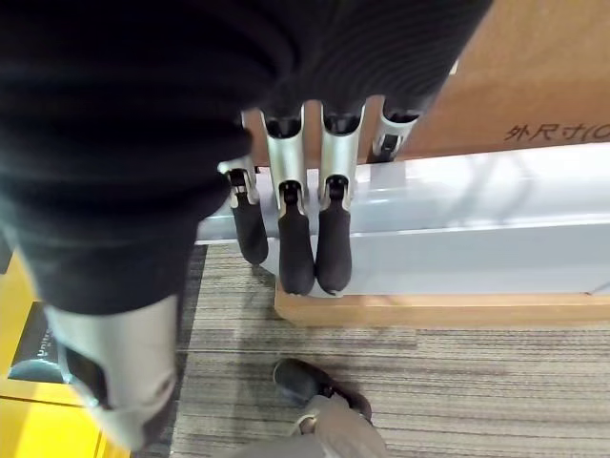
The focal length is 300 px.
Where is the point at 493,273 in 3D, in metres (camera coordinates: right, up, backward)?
(0.181, -0.026, -0.269)

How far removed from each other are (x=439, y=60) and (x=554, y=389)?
66.1 cm

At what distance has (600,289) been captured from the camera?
1.122 feet

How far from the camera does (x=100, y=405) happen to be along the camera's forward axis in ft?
0.24

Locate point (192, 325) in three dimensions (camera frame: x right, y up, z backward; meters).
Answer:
(-0.219, -0.182, -0.668)

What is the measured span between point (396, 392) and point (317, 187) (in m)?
0.54

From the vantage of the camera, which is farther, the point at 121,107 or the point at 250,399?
the point at 250,399

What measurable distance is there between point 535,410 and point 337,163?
62.1cm

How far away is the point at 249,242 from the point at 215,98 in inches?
3.41

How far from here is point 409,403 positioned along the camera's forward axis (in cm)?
53.5

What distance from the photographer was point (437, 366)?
21.55 inches

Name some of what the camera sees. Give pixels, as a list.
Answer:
- plastic box wall [457, 219]

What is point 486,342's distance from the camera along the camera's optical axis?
1.795ft

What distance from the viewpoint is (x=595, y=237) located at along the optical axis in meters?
0.17

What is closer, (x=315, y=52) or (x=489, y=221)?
(x=315, y=52)

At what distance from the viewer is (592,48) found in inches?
5.07

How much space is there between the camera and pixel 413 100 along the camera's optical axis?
8.3 centimetres

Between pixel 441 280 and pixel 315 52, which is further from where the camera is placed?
pixel 441 280
